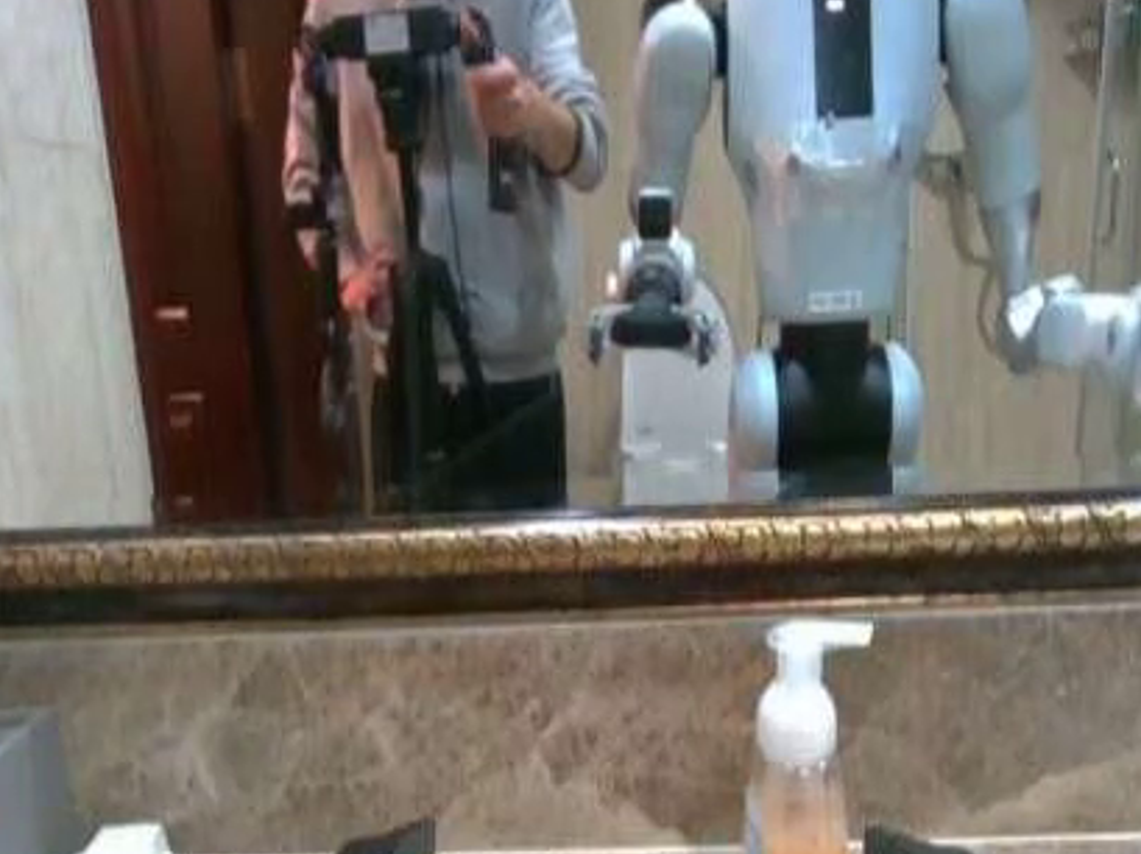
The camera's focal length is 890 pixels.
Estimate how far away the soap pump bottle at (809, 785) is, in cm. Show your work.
Real span ≈ 4.1 cm
Endpoints: (749, 782), (844, 788)
Span in the image = √((844 - 749)² + (788 - 782)²) = 95 px
Distance = focal length · real span / span in the image = 890 · 4.1 / 95 = 38.4 cm
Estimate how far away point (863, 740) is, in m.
0.482
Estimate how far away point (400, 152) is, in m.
1.184
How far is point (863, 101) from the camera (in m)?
0.929
